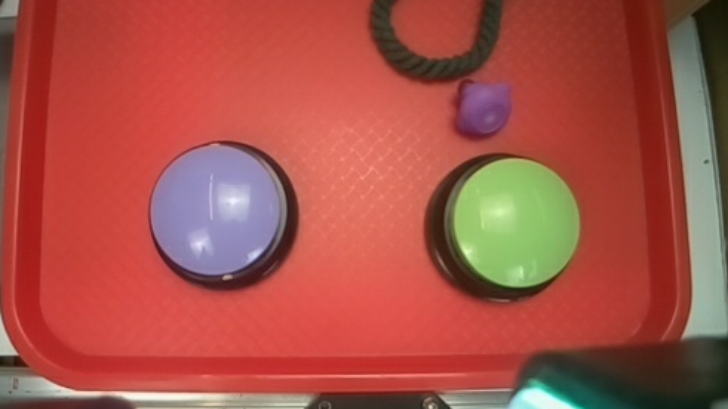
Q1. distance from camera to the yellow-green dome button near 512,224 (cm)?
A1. 26.5 centimetres

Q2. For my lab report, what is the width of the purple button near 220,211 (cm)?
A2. 7.7 centimetres

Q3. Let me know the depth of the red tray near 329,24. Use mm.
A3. 307 millimetres

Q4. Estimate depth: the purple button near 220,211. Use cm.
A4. 26.8 centimetres

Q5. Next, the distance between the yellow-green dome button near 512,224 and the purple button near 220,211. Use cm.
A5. 15.9 centimetres

